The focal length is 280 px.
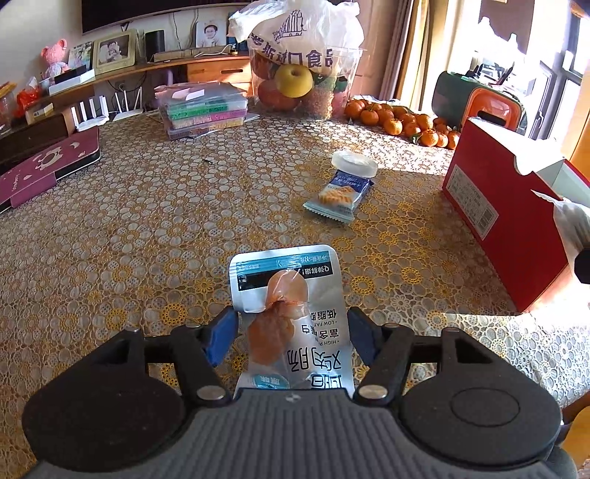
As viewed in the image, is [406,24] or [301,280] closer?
[301,280]

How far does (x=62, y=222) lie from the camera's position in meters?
0.24

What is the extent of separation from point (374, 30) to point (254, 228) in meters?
1.55

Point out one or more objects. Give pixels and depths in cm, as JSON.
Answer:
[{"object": "silver sausage packet", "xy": [295, 280], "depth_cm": 15.5}]

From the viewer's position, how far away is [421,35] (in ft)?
3.36

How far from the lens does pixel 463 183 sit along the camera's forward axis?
10.97 inches

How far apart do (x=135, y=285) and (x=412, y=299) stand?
0.22 metres

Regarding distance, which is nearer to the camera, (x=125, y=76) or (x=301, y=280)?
(x=301, y=280)

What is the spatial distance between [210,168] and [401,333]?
29.5 cm

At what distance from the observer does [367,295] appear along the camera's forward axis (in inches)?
7.99

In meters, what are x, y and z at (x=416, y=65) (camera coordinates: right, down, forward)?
(0.673, -0.970, 1.147)

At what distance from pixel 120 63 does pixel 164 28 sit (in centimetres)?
35.6

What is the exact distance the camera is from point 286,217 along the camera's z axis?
0.26 metres

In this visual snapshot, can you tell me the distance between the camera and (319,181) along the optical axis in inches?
12.29

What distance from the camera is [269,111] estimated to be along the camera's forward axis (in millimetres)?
477

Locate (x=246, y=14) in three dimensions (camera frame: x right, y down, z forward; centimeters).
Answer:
(-6.4, -32.2, 28.2)

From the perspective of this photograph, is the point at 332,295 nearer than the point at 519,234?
Yes

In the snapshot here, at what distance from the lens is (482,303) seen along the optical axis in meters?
0.20
